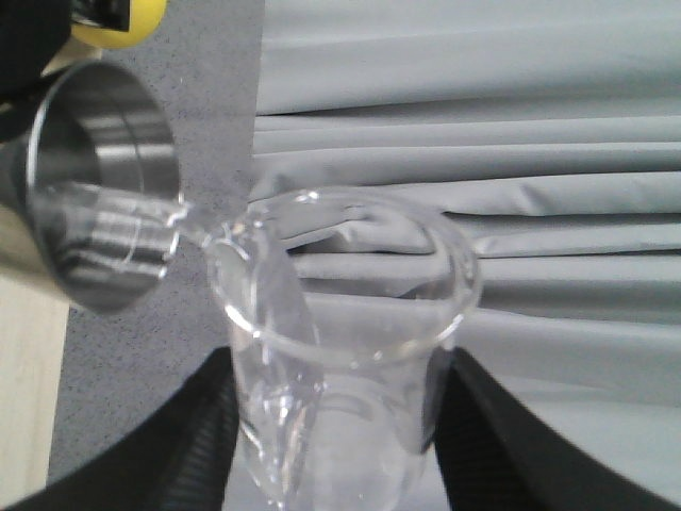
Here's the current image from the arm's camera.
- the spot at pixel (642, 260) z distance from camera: 58.4 centimeters
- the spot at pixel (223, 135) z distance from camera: 60.2 centimeters
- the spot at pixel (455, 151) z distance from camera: 62.5 centimeters
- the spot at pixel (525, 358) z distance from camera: 60.9 centimeters
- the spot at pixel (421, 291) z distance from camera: 14.5 centimeters
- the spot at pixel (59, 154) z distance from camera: 11.1 centimeters
